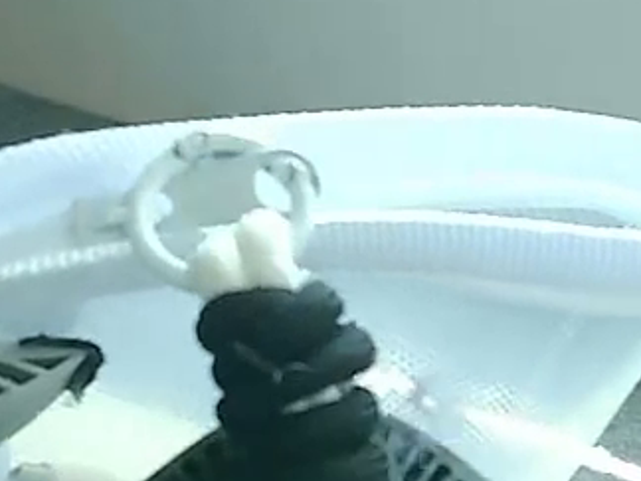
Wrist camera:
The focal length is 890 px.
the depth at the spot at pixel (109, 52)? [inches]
25.0 inches
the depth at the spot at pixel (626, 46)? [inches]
17.9 inches
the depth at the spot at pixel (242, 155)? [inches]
4.5 inches
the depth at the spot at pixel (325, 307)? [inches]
3.9 inches
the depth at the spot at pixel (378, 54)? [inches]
20.8 inches
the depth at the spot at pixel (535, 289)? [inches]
5.2 inches
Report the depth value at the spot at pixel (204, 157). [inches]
4.5 inches
